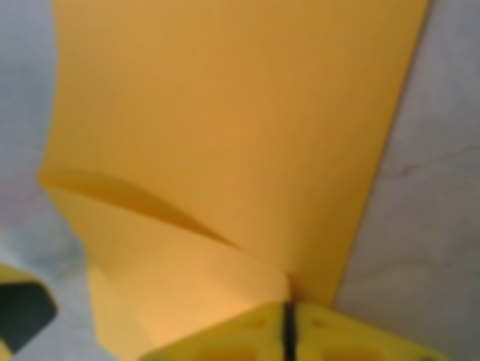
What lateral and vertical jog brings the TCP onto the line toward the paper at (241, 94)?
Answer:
Shift it 1.0 centimetres left and 5.4 centimetres up.
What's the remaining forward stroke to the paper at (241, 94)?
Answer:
Close to 1.1 centimetres.
